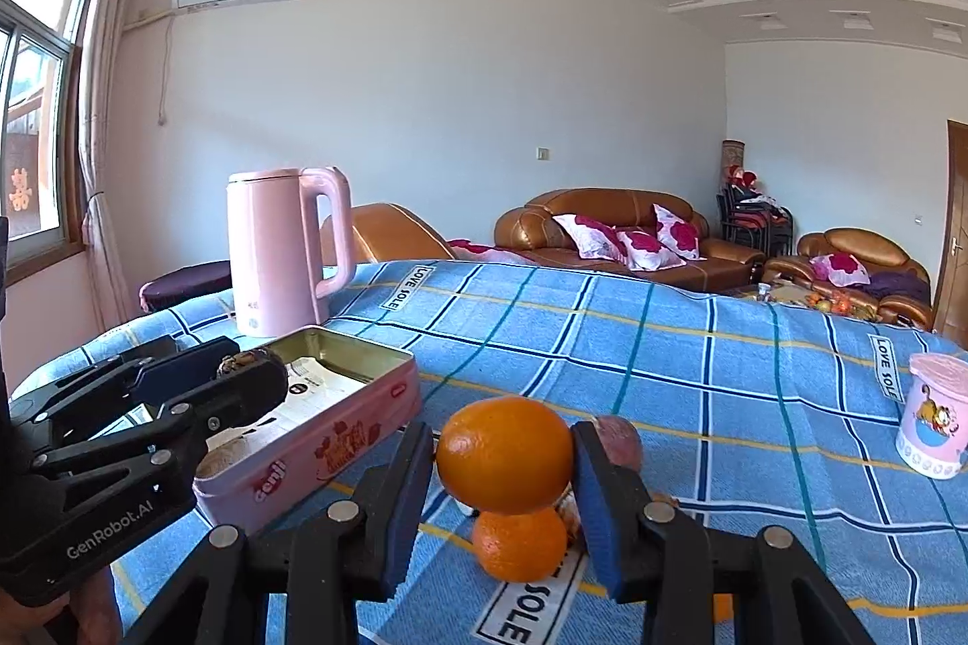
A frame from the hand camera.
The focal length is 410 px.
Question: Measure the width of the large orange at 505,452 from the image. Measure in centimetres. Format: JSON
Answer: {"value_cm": 3.6}

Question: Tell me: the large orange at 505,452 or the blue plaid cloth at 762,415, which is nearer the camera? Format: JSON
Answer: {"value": "large orange"}

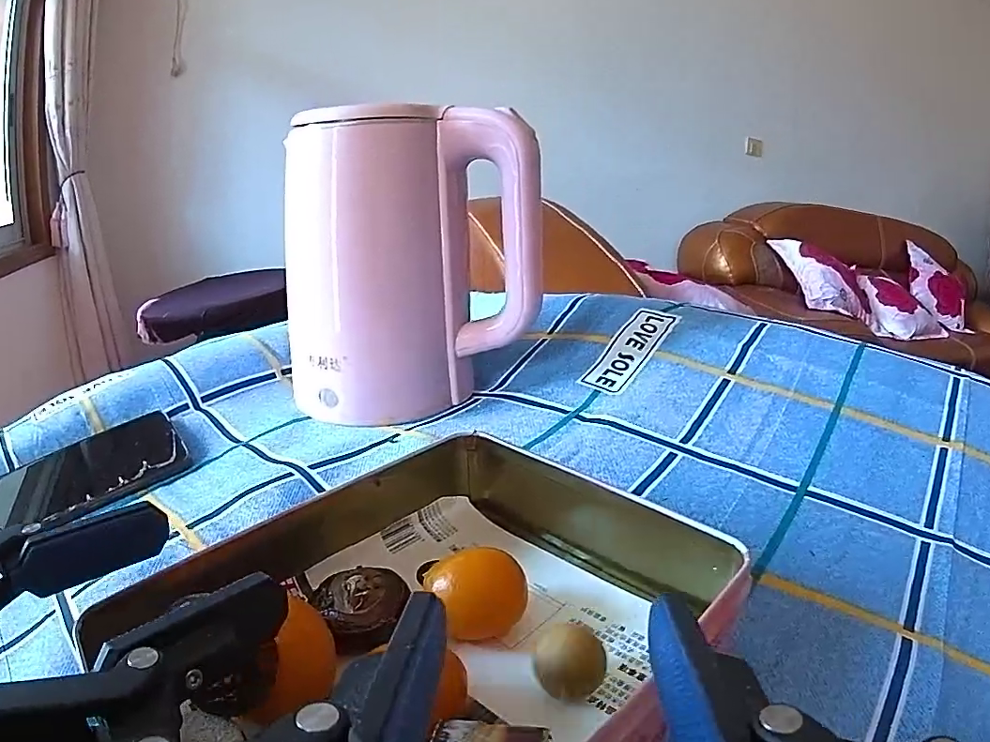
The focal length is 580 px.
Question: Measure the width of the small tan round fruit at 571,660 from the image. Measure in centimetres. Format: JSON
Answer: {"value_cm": 2.5}

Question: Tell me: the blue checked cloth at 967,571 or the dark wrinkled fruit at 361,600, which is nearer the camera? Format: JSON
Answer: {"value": "dark wrinkled fruit"}

